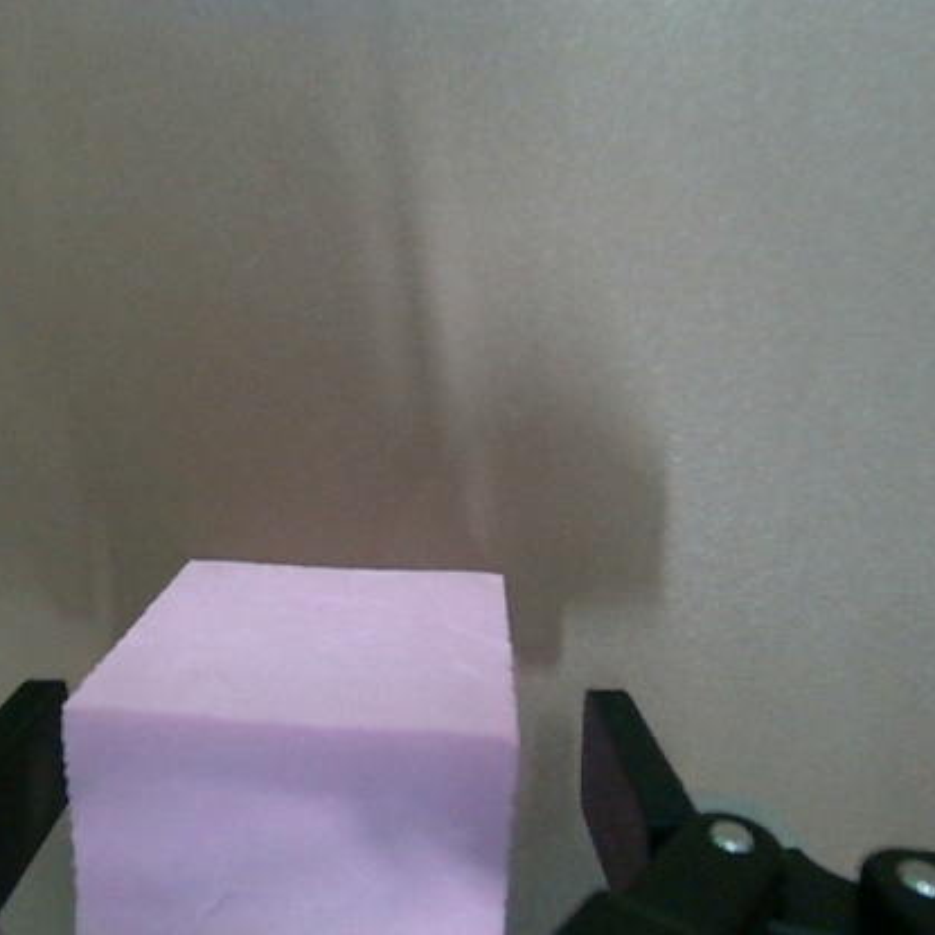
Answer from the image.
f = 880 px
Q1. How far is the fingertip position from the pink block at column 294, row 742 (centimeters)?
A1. 5.3cm from the fingertips.

